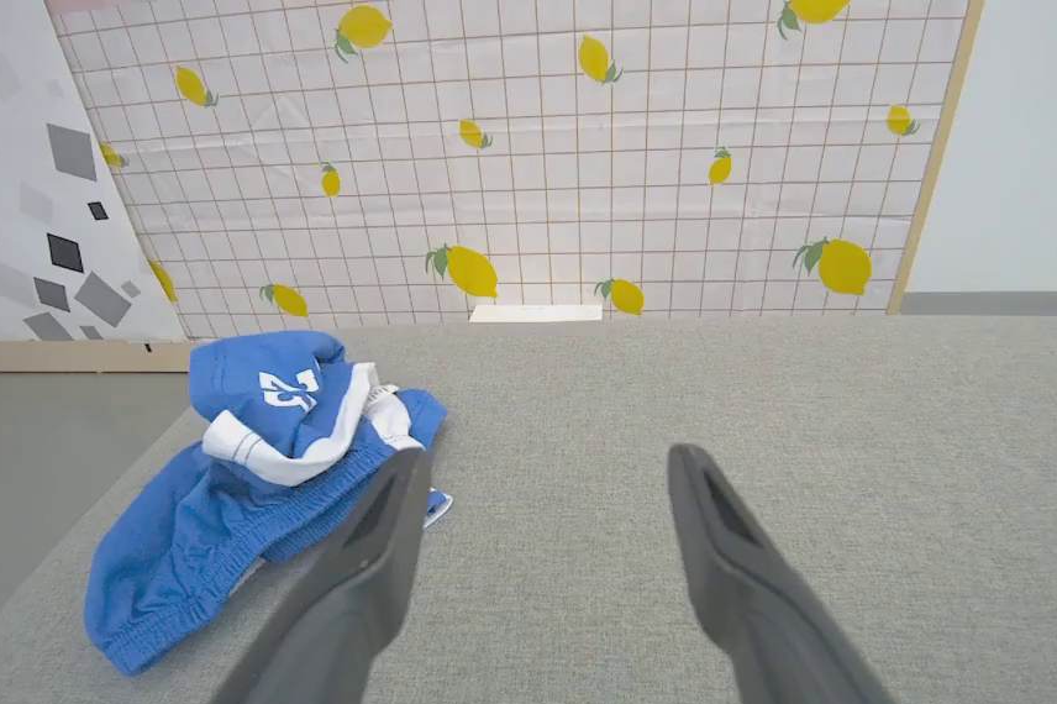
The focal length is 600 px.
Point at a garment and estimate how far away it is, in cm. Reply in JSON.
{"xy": [254, 492], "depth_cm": 28.5}
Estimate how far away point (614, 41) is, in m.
0.786
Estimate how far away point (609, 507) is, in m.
0.309
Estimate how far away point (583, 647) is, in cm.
24.9
